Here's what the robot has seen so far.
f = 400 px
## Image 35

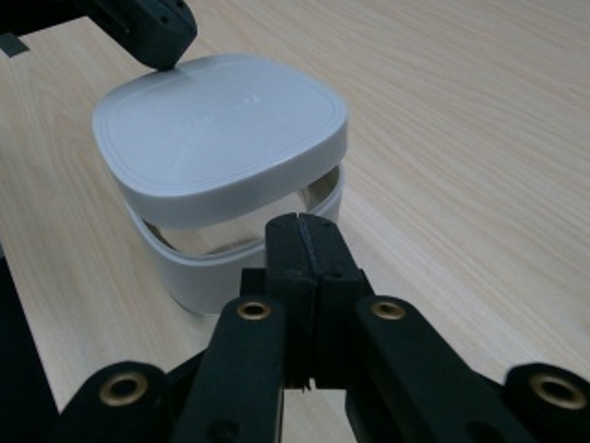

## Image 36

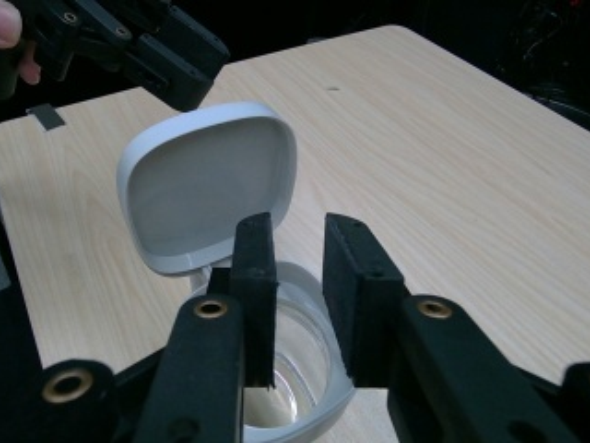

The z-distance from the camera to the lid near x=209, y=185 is 16.0 centimeters.
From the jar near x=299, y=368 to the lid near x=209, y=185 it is 15.9 centimeters.
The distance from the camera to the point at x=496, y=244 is 36.0 centimeters.
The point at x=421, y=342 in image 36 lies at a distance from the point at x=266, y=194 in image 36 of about 12.6 centimeters.
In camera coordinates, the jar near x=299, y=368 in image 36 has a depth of 26.7 centimeters.
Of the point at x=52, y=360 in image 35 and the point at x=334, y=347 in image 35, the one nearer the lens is the point at x=334, y=347 in image 35.
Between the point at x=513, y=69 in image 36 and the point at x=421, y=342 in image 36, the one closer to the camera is the point at x=421, y=342 in image 36.
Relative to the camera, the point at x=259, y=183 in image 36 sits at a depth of 17.4 centimeters.
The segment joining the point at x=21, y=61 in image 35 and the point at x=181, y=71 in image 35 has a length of 31.2 centimeters.
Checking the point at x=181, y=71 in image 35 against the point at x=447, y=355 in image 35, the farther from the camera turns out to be the point at x=181, y=71 in image 35.
